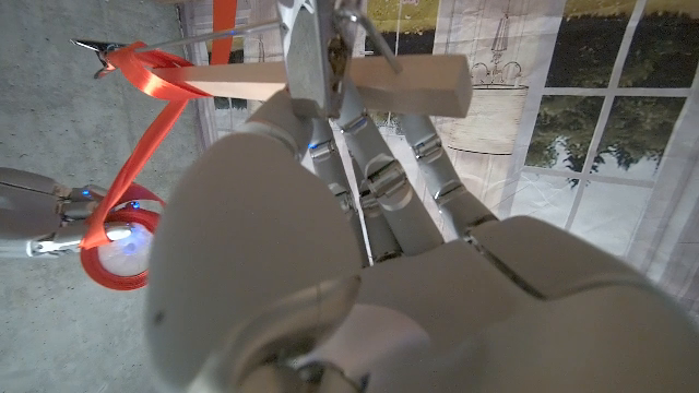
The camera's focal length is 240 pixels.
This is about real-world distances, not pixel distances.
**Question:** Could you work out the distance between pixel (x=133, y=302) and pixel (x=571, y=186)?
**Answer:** About 1.277 m apart.

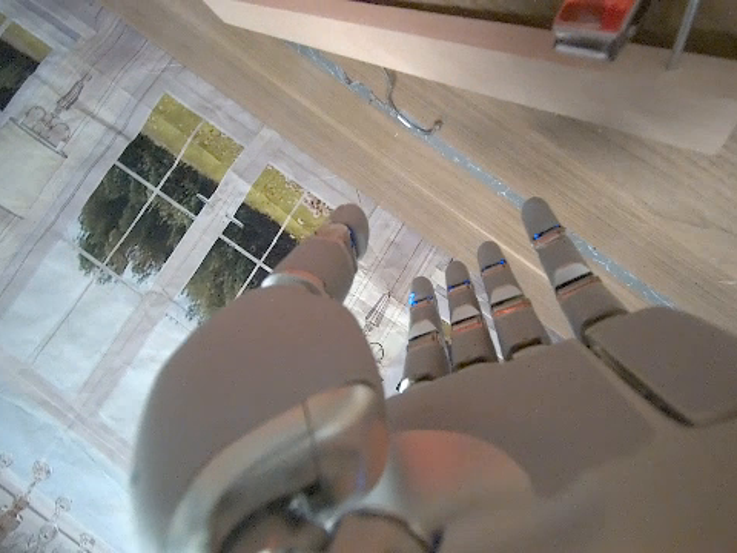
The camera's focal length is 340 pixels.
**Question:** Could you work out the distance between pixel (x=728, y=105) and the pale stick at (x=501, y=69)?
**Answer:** About 0.085 m apart.

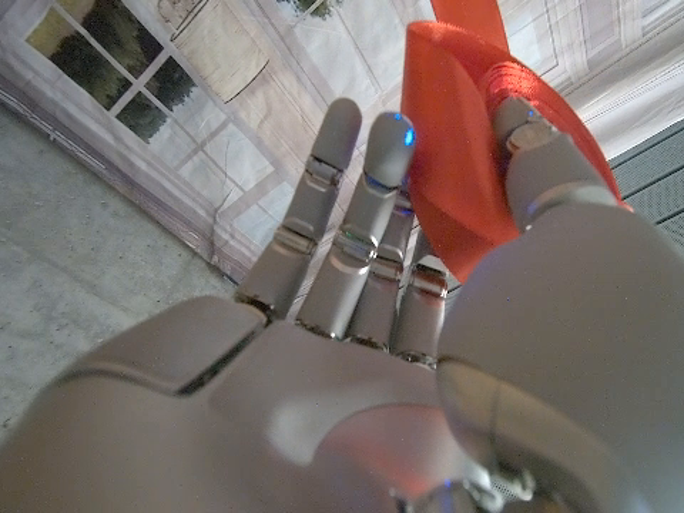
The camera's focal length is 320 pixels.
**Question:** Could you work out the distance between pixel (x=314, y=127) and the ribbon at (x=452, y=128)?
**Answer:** About 0.586 m apart.

